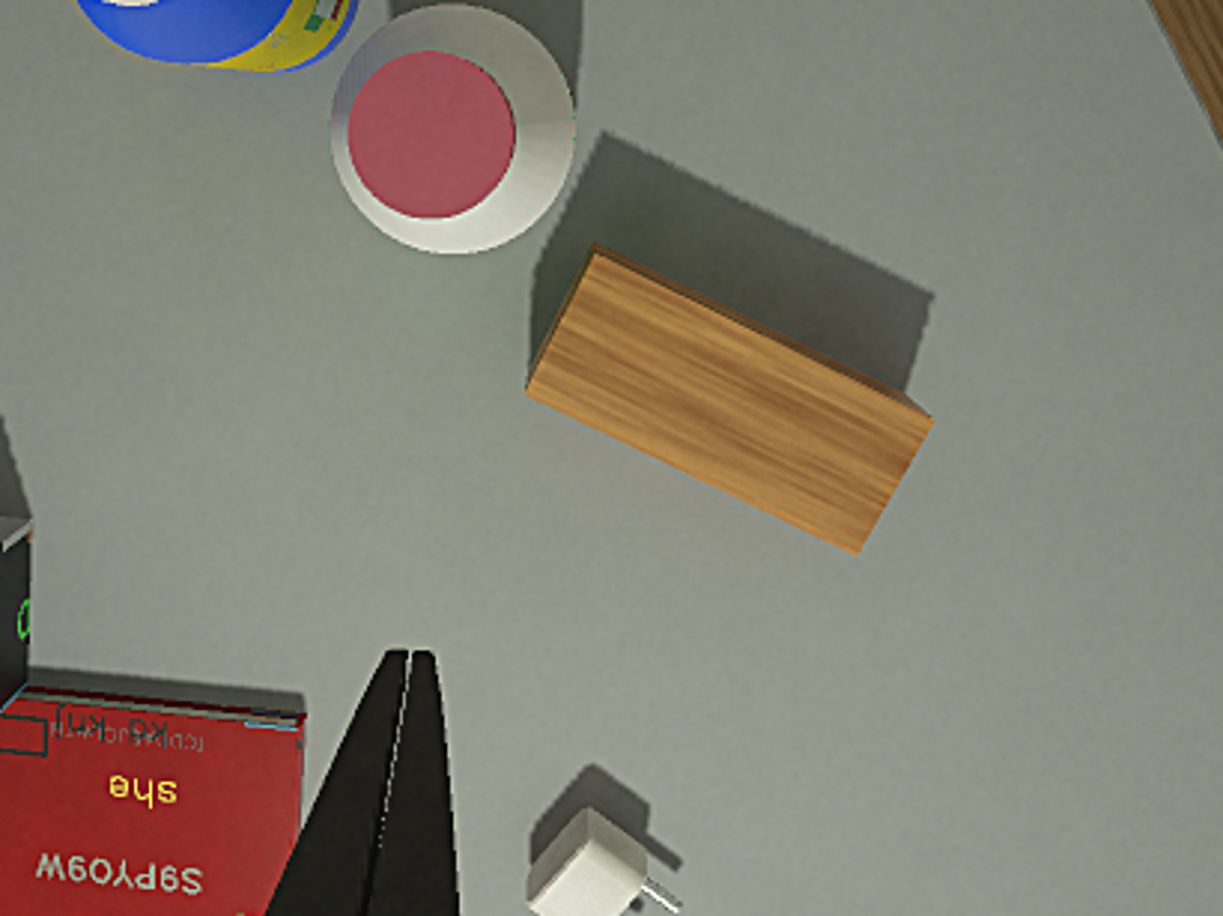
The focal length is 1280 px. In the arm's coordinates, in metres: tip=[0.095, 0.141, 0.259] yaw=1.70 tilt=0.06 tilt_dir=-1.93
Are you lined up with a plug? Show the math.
Plug: at (592, 881)
Spot straight below the gripper: (502, 347)
Offset right in the image ≈ 0.035 m
Offset up in the image ≈ -0.158 m
Image right, in the arm's axes = (cos(yaw), sin(yaw)) = (cos(1.70), sin(1.70)) = (-0.129, 0.992)
Image up, in the arm's axes = (-sin(yaw), cos(yaw)) = (-0.992, -0.129)
Move = offset right * image right + offset up * image up = 0.035 * (-0.129, 0.992) + (-0.158) * (-0.992, -0.129) = (0.152, 0.055) m
New position = tip + move = (0.095, 0.141) + (0.152, 0.055) = (0.247, 0.196) m
Distance to move = sqrt(0.152^2 + 0.055^2) = 0.162 m
Lined up (within 0.02 m)? 0.162 >= 0.02, so no
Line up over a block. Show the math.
Block: at (726, 398)
Spot straight below the gripper: (502, 347)
Offset right in the image ≈ 0.063 m
Offset up in the image ≈ -0.004 m
Image right, in the arm's axes = (cos(yaw), sin(yaw)) = (cos(1.70), sin(1.70)) = (-0.129, 0.992)
Image up, in the arm's axes = (-sin(yaw), cos(yaw)) = (-0.992, -0.129)
Move = offset right * image right + offset up * image up = 0.063 * (-0.129, 0.992) + (-0.004) * (-0.992, -0.129) = (-0.004, 0.063) m
New position = tip + move = (0.095, 0.141) + (-0.004, 0.063) = (0.091, 0.204) m
Distance to move = sqrt((-0.004)^2 + 0.063^2) = 0.063 m
Already lined up (within 0.02 m)? 0.063 >= 0.02, so no
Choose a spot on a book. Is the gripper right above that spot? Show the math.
Book: at (99, 854)
Spot straight below the gripper: (502, 347)
Offset right in the image ≈ -0.121 m
Offset up in the image ≈ -0.170 m
Image right, in the arm's axes = (cos(yaw), sin(yaw)) = (cos(1.70), sin(1.70)) = (-0.129, 0.992)
Image up, in the arm's axes = (-sin(yaw), cos(yaw)) = (-0.992, -0.129)
Move = offset right * image right + offset up * image up = -0.121 * (-0.129, 0.992) + (-0.170) * (-0.992, -0.129) = (0.184, -0.098) m
New position = tip + move = (0.095, 0.141) + (0.184, -0.098) = (0.279, 0.043) m
Distance to move = sqrt(0.184^2 + (-0.098)^2) = 0.208 m
Lined up (within 0.02 m)? 0.208 >= 0.02, so no
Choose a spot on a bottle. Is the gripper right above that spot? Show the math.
Bottle: at (451, 129)
Spot straight below the gripper: (502, 347)
Offset right in the image ≈ -0.003 m
Offset up in the image ≈ 0.067 m
Image right, in the arm's axes = (cos(yaw), sin(yaw)) = (cos(1.70), sin(1.70)) = (-0.129, 0.992)
Image up, in the arm's axes = (-sin(yaw), cos(yaw)) = (-0.992, -0.129)
Move = offset right * image right + offset up * image up = -0.003 * (-0.129, 0.992) + 0.067 * (-0.992, -0.129) = (-0.066, -0.012) m
New position = tip + move = (0.095, 0.141) + (-0.066, -0.012) = (0.029, 0.129) m
Distance to move = sqrt((-0.066)^2 + (-0.012)^2) = 0.067 m
Lined up (within 0.02 m)? 0.067 >= 0.02, so no
